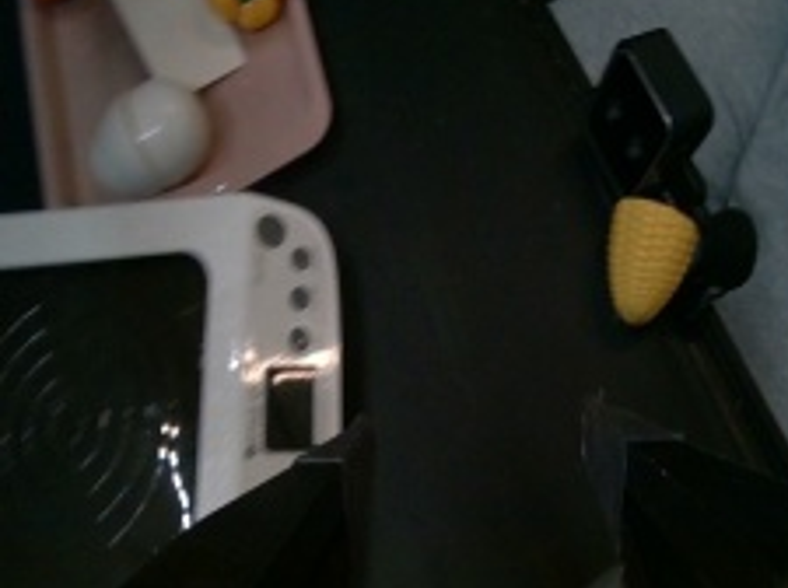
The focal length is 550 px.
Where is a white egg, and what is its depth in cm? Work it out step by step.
Location: (148, 134)
Edges: (92, 168), (205, 111)
Apparent size = √((205 - 92)² + (168 - 111)²) = 127 px
True size ≈ 6.0 cm
Distance from the camera = focal length × true size / apparent size = 550 × 6.0 / 127 = 26.0 cm
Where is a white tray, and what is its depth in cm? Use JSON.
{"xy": [106, 351], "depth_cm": 23.8}
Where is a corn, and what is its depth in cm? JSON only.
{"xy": [656, 257], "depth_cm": 24.1}
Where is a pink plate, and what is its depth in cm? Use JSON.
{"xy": [246, 113], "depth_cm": 29.8}
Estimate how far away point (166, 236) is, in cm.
24.8
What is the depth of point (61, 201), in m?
0.276
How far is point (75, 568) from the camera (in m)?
0.218
